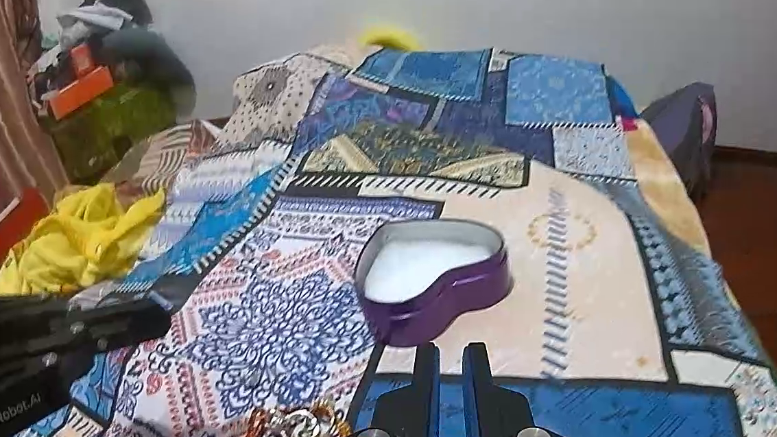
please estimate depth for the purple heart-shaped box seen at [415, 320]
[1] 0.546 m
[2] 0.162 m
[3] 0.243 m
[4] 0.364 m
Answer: [3] 0.243 m
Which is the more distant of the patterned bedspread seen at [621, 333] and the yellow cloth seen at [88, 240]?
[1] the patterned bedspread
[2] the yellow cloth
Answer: [2] the yellow cloth
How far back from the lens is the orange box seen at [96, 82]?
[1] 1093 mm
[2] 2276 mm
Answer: [1] 1093 mm
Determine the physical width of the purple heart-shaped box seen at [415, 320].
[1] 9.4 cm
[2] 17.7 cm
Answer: [1] 9.4 cm
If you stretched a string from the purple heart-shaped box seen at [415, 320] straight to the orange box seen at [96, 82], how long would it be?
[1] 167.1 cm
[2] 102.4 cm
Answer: [1] 167.1 cm
